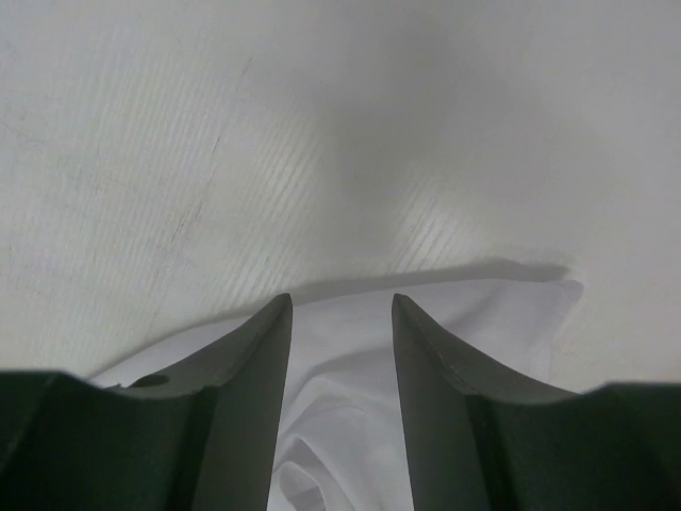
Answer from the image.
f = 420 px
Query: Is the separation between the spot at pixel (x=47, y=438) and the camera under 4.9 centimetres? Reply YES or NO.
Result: YES.
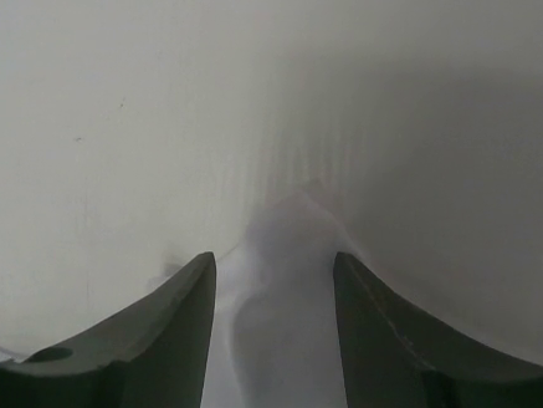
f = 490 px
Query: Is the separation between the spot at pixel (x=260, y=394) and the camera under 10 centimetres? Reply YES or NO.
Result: NO.
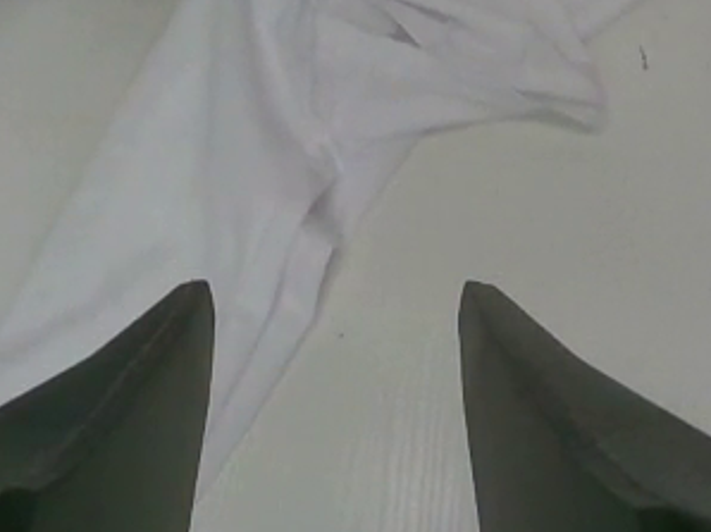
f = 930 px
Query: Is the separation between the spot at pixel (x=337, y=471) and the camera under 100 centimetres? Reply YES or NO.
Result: YES.
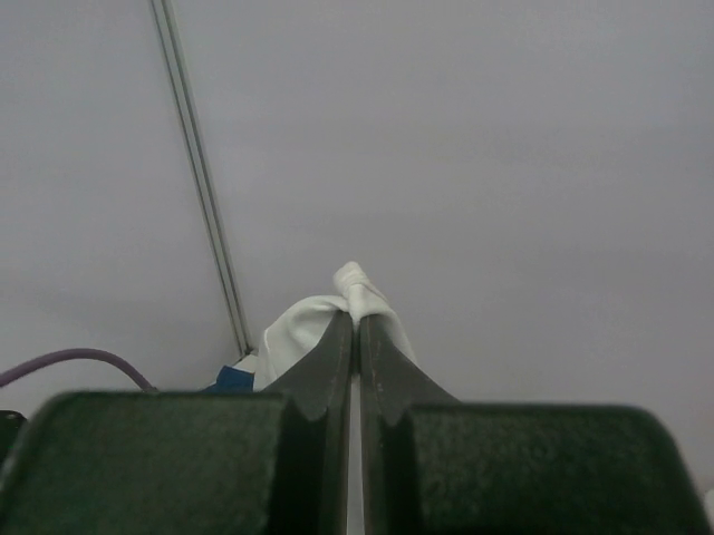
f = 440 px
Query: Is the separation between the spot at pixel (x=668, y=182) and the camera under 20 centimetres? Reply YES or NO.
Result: NO.
